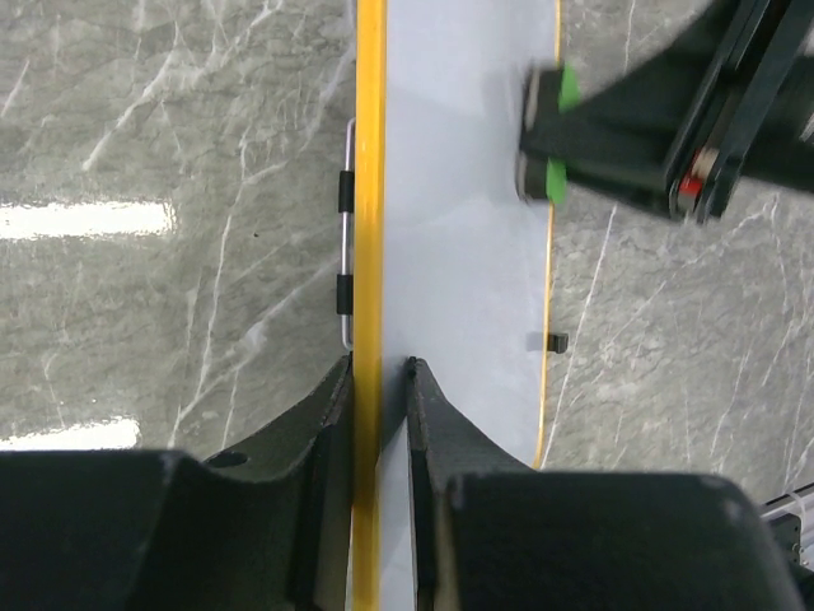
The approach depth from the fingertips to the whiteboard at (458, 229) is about 2.4in.
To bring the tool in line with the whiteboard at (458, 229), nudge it right.
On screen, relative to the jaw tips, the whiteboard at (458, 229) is higher.
